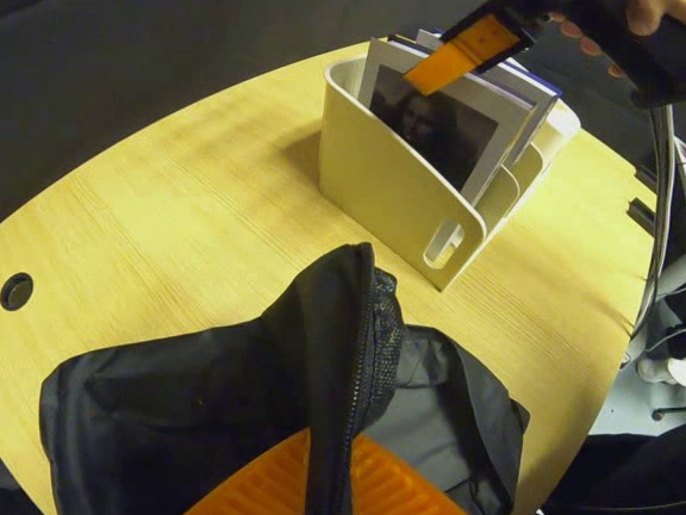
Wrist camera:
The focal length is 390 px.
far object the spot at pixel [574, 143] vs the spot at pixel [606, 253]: spot at pixel [574, 143]
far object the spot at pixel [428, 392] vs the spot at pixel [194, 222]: spot at pixel [194, 222]
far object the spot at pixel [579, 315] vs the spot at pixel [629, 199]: spot at pixel [629, 199]
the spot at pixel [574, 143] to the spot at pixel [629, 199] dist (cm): 18.8
